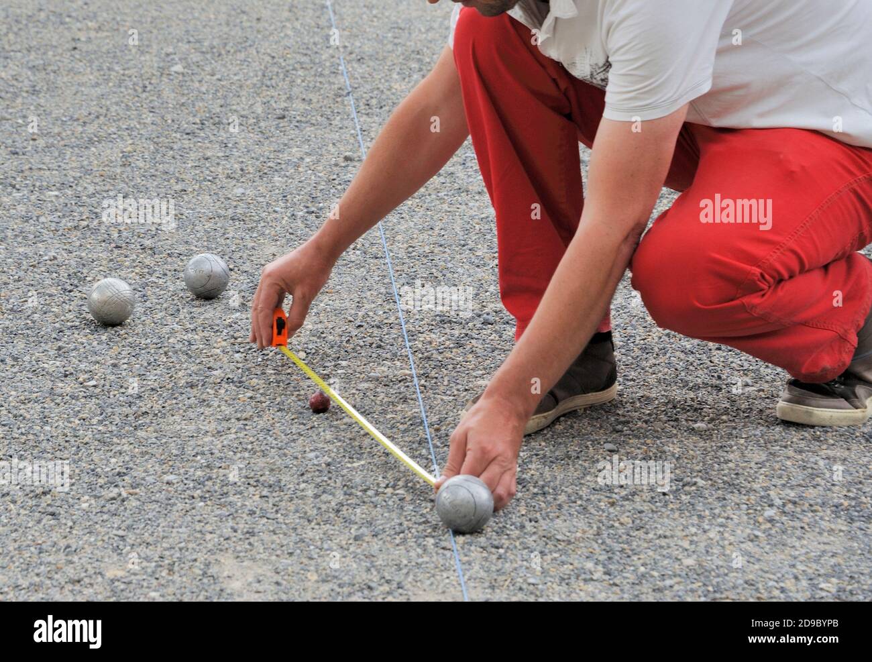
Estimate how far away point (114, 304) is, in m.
2.424
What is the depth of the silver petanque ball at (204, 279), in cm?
255.7
